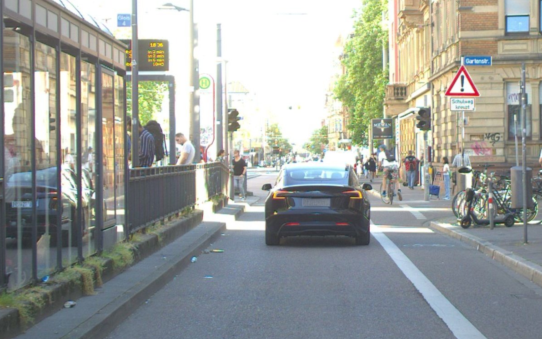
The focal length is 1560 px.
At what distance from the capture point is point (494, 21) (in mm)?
54901

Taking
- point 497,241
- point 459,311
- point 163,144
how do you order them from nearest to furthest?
point 459,311, point 163,144, point 497,241

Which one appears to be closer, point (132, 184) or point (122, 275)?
point (122, 275)

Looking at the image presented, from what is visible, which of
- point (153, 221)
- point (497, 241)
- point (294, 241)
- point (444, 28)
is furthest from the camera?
point (444, 28)

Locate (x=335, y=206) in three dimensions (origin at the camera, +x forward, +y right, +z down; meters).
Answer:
(26.18, 1.09, 0.62)

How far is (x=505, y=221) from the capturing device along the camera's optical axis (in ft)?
99.6

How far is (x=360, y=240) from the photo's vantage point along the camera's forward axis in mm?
26385

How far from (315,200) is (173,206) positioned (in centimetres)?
250

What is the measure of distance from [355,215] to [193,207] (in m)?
3.64

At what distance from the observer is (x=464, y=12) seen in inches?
2284

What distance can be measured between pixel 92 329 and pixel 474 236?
1768cm

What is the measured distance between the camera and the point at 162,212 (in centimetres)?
2338

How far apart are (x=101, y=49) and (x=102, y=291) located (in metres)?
2.85

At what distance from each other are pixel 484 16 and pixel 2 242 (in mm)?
44667

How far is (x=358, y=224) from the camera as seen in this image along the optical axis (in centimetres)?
2618

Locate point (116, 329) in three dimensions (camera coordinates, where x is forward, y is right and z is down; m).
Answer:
(13.28, -1.31, 1.35)

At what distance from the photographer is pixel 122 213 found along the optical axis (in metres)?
18.1

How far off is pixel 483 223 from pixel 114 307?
17.9m

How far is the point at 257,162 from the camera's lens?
51024mm

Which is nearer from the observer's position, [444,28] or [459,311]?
[459,311]

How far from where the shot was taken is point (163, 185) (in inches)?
920

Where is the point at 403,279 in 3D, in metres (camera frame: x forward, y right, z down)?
(20.36, 1.73, 1.43)

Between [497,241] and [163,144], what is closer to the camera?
[163,144]
